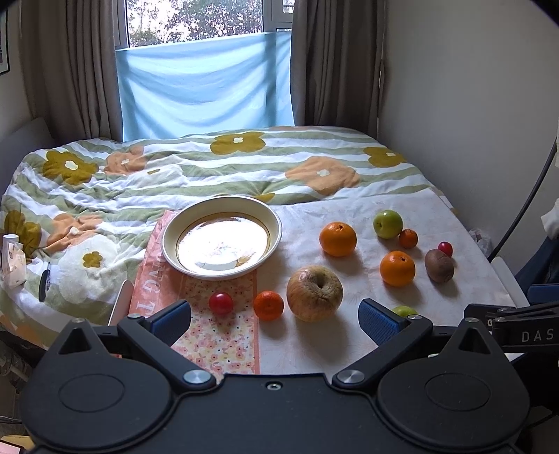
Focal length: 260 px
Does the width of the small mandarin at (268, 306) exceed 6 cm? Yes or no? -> no
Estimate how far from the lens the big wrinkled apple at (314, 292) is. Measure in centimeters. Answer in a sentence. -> The range from the camera to the big wrinkled apple at (314, 292) is 30 cm.
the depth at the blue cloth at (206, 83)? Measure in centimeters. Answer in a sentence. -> The depth of the blue cloth at (206, 83) is 136 cm.
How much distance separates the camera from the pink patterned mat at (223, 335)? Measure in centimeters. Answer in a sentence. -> The pink patterned mat at (223, 335) lies at roughly 32 cm from the camera.
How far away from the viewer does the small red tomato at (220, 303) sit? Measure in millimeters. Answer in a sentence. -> From the viewpoint of this photo, the small red tomato at (220, 303) is 330 mm away.
